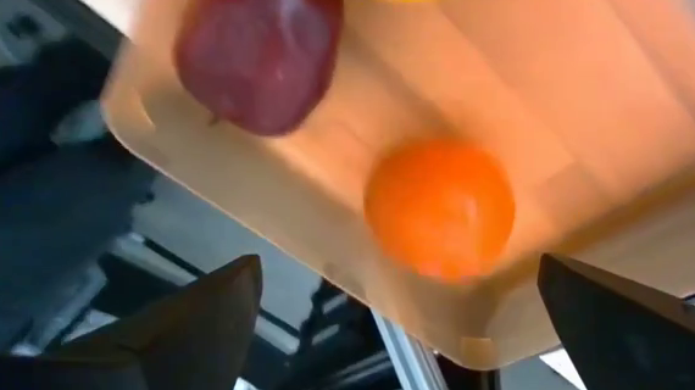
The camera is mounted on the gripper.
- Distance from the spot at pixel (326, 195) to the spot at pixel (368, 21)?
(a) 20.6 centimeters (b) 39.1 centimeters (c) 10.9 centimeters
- c
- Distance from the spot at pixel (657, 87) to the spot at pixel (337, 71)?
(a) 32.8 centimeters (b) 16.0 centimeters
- b
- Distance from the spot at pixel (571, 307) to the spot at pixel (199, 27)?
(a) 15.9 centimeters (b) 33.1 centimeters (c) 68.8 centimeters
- a
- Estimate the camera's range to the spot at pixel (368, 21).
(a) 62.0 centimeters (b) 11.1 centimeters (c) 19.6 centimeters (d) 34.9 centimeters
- c
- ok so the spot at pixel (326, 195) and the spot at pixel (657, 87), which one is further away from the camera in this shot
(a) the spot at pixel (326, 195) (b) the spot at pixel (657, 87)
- a
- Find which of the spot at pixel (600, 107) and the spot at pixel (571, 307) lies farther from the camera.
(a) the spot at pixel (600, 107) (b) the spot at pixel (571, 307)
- a
